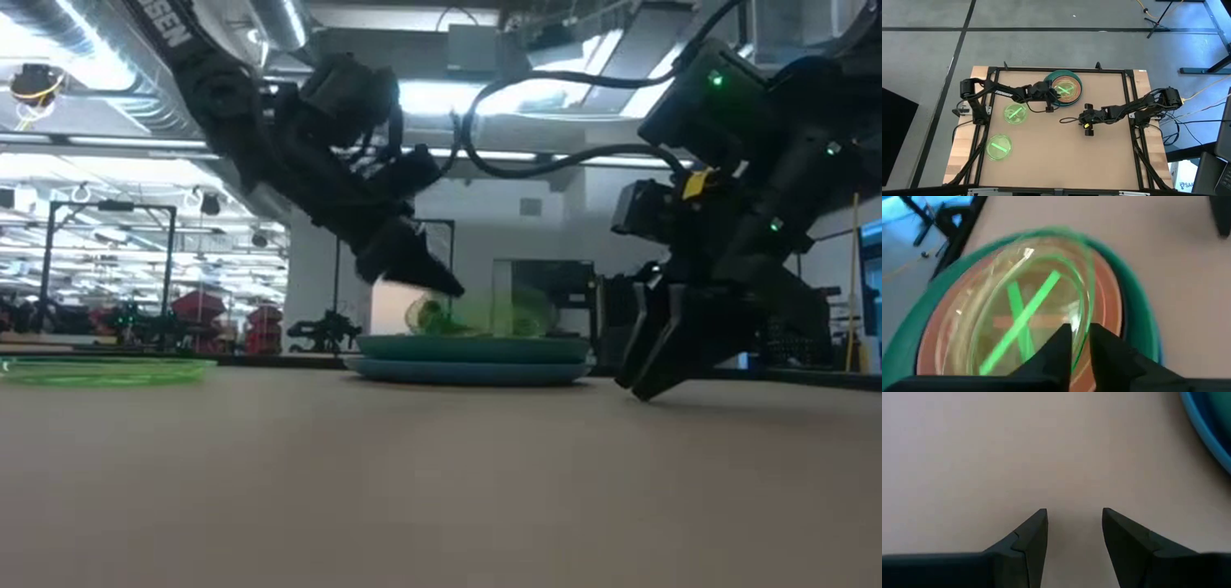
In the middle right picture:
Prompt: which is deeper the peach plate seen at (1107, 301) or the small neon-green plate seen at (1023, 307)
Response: the small neon-green plate

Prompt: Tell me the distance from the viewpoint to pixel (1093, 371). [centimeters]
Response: 9.4 centimeters

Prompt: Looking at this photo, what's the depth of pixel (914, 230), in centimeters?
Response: 251.2 centimeters

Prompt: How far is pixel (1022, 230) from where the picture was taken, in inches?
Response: 12.3 inches

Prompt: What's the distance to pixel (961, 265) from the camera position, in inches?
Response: 9.6 inches

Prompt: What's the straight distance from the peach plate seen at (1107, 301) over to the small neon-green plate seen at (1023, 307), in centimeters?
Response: 7.4 centimeters

